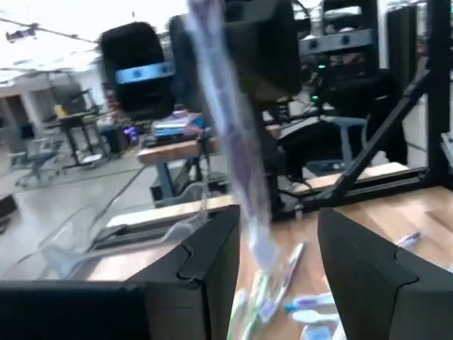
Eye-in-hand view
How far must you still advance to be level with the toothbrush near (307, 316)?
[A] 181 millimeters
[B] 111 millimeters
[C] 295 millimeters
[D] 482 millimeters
[A]
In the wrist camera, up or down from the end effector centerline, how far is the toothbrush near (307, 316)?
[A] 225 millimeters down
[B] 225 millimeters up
[A]
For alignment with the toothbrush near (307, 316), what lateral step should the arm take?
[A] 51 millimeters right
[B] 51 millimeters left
[A]
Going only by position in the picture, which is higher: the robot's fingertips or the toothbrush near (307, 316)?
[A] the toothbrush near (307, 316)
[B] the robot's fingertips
[B]
